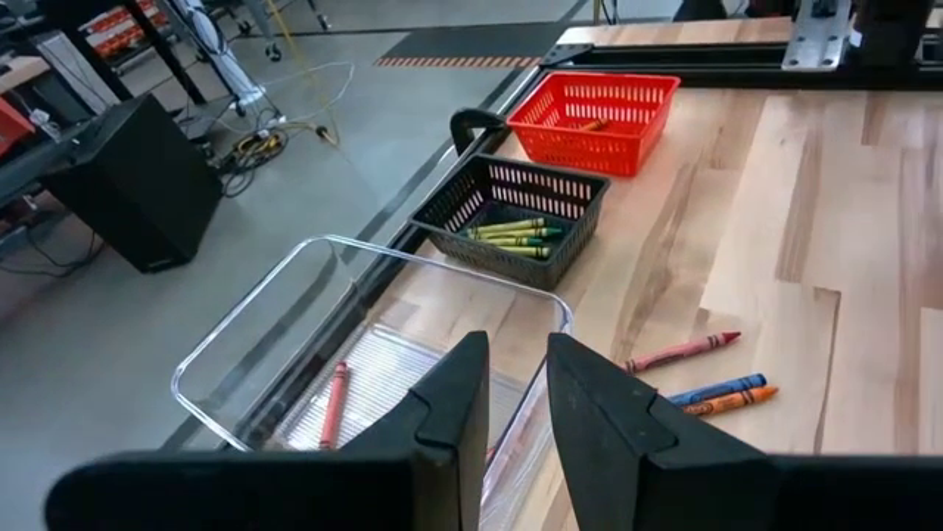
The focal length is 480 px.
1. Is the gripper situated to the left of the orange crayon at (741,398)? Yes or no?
Yes
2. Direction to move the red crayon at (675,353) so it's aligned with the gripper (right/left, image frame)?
Left
